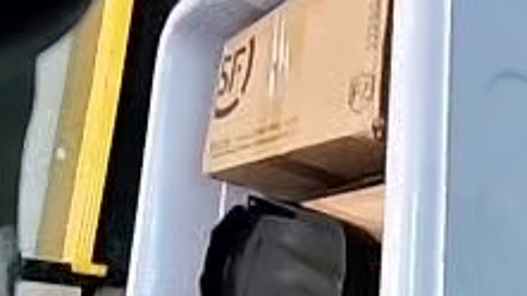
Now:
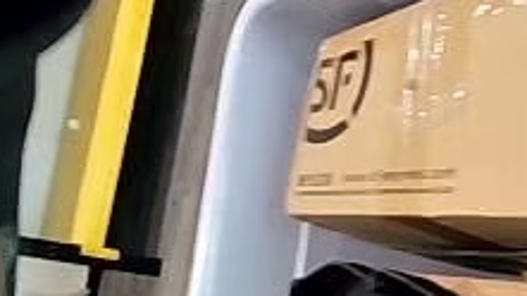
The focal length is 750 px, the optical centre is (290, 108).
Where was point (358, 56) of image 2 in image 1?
[246, 50]
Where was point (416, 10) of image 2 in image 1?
[277, 13]
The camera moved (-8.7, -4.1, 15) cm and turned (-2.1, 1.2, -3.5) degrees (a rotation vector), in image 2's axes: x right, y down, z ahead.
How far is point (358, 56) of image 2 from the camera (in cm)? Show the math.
Match in image 1: (246, 50)
Lens distortion: small
Without the rotation = (246, 50) rotated by (2.1, -1.2, 3.5) degrees = (235, 19)
Disparity in x = 235 − 358 = -123 px
Pixels from centre = 235 − 290 = -55 px
Depth = (focal length × move right − pixels from centre × move ahead) / disparity = (750 × (-8.7) − (-55) × 15) / (-123) = (-6525 − (-825)) / (-123) = -5700 / (-123) = 46.3 cm
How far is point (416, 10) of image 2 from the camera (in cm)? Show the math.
Match in image 1: (277, 13)
Lens distortion: small
Without the rotation = (277, 13) rotated by (2.1, -1.2, 3.5) degrees = (268, -16)
Disparity in x = 268 − 416 = -148 px
Pixels from centre = 268 − 290 = -22 px
Depth = (focal length × move right − pixels from centre × move ahead) / disparity = (750 × (-8.7) − (-22) × 15) / (-148) = (-6525 − (-330)) / (-148) = -6195 / (-148) = 41.9 cm
